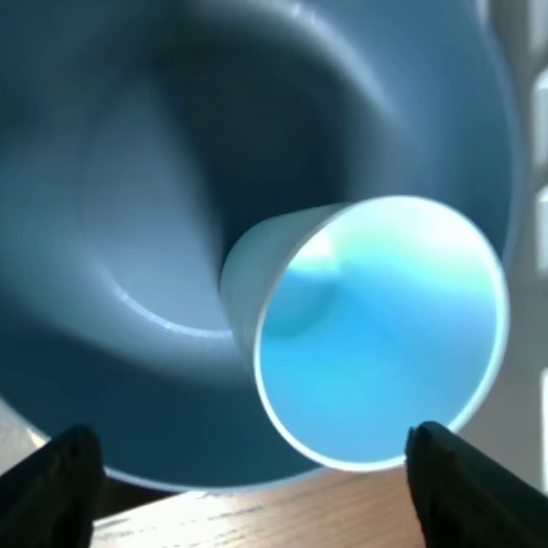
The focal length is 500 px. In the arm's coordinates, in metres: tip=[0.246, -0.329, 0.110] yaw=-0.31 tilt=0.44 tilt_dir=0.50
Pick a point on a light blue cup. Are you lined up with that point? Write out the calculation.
Light blue cup: pixel (363, 286)
Going straight down, the gripper lands at: (164, 320)
Gap right in the picture ~ 0.072 m
Gap up in the picture ~ 0.016 m
Picture right, in the arm's axes = (cos(yaw), sin(yaw)) = (cos(-0.31), sin(-0.31)) = (0.952, -0.305)
Picture up, in the arm's axes = (-sin(yaw), cos(yaw)) = (0.305, 0.952)
Move = gap right * picture right + gap up * picture up = 0.072 * (0.952, -0.305) + 0.016 * (0.305, 0.952) = (0.073, -0.007) m
New position = tip + move = (0.246, -0.329) + (0.073, -0.007) = (0.319, -0.336) m
Distance to move = sqrt(0.073**2 + (-0.007)**2) = 0.073 m
Lined up (within 0.02 m)? 0.073 >= 0.02, so no
